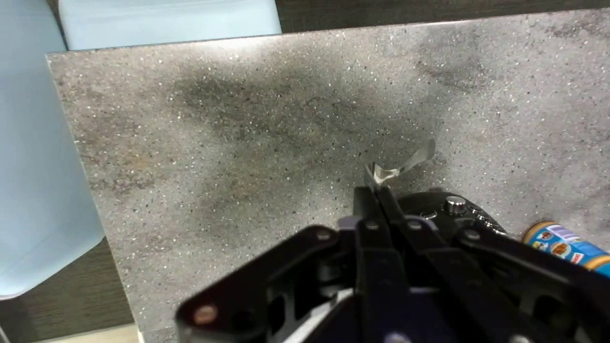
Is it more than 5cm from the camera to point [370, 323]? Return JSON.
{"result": true}
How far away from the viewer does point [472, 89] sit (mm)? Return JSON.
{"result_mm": 457}
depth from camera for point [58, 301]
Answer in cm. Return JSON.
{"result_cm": 145.2}
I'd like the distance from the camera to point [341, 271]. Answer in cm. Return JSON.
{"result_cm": 12.4}
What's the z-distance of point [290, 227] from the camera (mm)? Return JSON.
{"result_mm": 483}
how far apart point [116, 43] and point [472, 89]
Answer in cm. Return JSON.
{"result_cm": 62.5}
